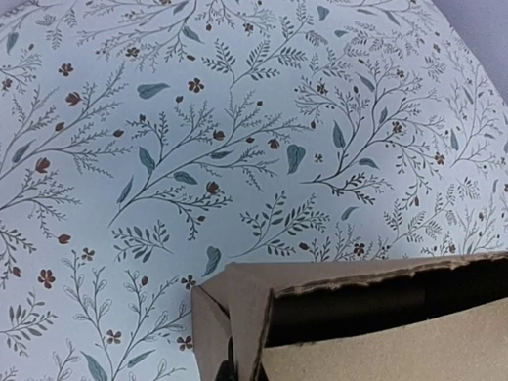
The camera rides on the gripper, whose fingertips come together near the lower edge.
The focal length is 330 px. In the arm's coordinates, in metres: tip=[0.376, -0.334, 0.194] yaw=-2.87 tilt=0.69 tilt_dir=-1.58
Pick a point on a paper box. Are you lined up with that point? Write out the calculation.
Paper box: at (367, 351)
Where the gripper would land if it went straight down: (193, 314)
Error right in the image: about 0.049 m
Error up in the image: about 0.002 m
Image right, in the arm's axes = (cos(yaw), sin(yaw)) = (cos(-2.87), sin(-2.87)) = (-0.963, -0.268)
Image up, in the arm's axes = (-sin(yaw), cos(yaw)) = (0.268, -0.963)
Move = error right * image right + error up * image up = 0.049 * (-0.963, -0.268) + 0.002 * (0.268, -0.963) = (-0.047, -0.015) m
Target = tip + move = (0.376, -0.334) + (-0.047, -0.015) = (0.329, -0.349) m
Length of the move = sqrt((-0.047)^2 + (-0.015)^2) = 0.049 m
Lined up (within 0.02 m)? 0.049 >= 0.02, so no
